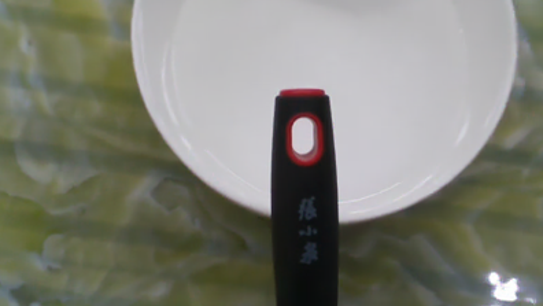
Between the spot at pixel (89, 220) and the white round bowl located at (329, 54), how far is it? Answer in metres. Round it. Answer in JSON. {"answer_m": 0.17}
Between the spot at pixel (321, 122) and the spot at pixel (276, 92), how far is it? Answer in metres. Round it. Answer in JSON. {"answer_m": 0.21}
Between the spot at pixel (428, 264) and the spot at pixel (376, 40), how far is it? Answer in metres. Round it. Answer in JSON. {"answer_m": 0.13}
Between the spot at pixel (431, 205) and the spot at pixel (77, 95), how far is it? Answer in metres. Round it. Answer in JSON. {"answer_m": 0.22}
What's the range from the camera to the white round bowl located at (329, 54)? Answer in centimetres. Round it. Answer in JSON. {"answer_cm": 36}
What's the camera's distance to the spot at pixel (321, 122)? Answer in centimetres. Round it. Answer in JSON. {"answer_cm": 14}
